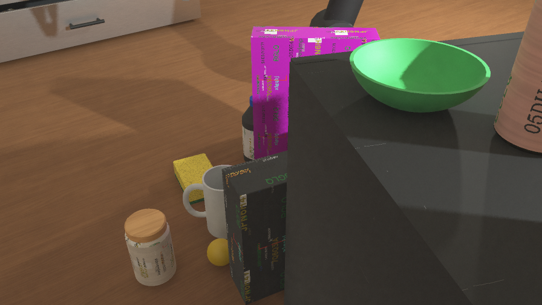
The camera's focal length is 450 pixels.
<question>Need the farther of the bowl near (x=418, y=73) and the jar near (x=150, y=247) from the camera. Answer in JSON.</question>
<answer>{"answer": "jar"}</answer>
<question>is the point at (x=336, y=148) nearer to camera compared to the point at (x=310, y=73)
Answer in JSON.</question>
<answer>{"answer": true}</answer>
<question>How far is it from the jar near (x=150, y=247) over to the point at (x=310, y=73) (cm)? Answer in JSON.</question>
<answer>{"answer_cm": 36.2}</answer>
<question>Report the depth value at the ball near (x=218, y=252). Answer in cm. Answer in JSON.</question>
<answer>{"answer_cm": 68.4}</answer>
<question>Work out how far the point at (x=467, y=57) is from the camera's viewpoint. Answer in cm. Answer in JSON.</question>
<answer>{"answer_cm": 36.9}</answer>
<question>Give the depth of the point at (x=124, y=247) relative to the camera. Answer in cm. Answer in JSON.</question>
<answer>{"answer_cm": 74.3}</answer>
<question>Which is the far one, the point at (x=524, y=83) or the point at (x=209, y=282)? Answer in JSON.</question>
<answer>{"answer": "point at (x=209, y=282)"}</answer>
